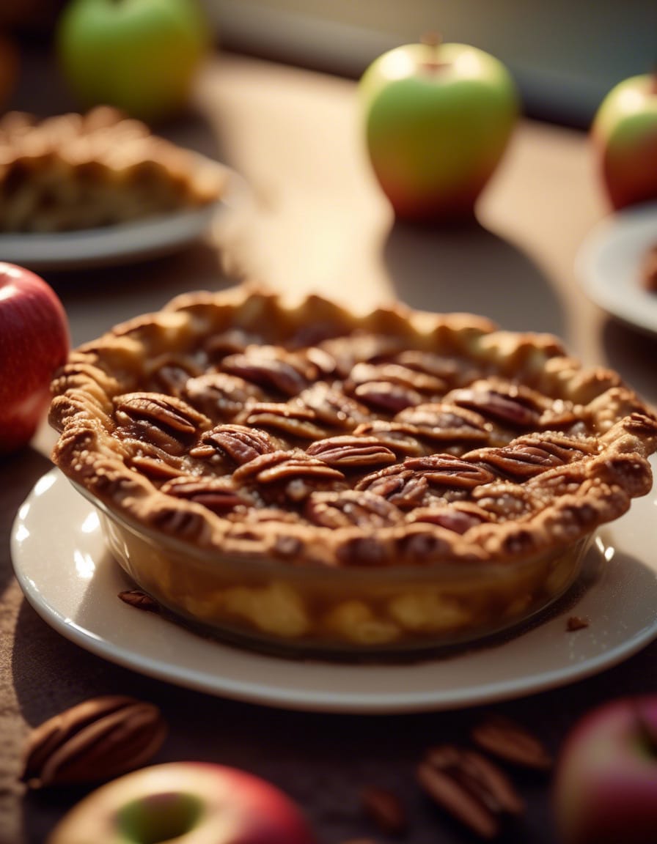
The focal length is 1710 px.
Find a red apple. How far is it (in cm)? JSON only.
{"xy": [436, 127], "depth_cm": 74.3}
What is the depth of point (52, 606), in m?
0.473
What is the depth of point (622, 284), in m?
0.662
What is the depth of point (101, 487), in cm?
46.5
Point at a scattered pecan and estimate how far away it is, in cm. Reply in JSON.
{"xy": [94, 741], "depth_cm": 43.3}
